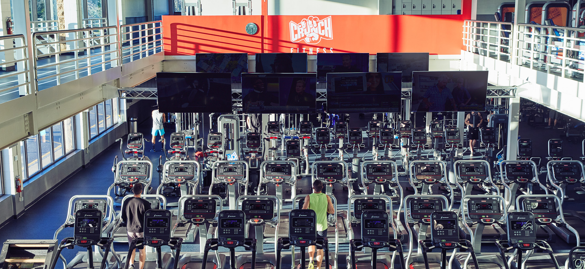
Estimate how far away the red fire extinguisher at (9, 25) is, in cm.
1068.8
